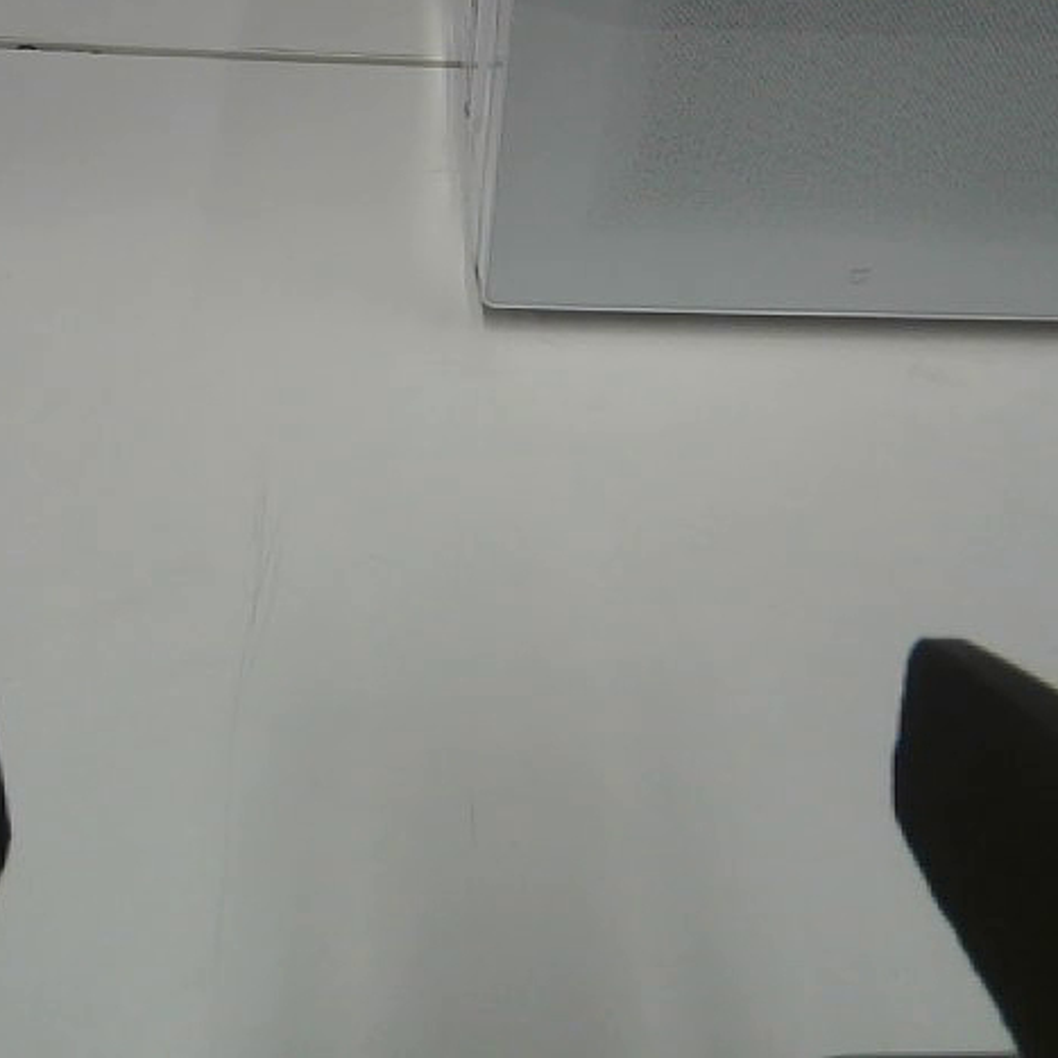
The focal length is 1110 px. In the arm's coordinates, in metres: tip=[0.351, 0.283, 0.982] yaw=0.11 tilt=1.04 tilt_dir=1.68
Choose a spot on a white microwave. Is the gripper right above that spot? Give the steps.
White microwave: at (735, 141)
Going straight down, the gripper lands: below the image
Offset right in the image ≈ 0.119 m
Offset up in the image ≈ 0.336 m
Image right, in the arm's axes = (cos(yaw), sin(yaw)) = (cos(0.11), sin(0.11)) = (0.994, 0.110)
Image up, in the arm's axes = (-sin(yaw), cos(yaw)) = (-0.110, 0.994)
Move = offset right * image right + offset up * image up = 0.119 * (0.994, 0.110) + 0.336 * (-0.110, 0.994) = (0.081, 0.347) m
New position = tip + move = (0.351, 0.283) + (0.081, 0.347) = (0.432, 0.630) m
Distance to move = sqrt(0.081^2 + 0.347^2) = 0.356 m
Lined up (within 0.02 m)? 0.356 >= 0.02, so no
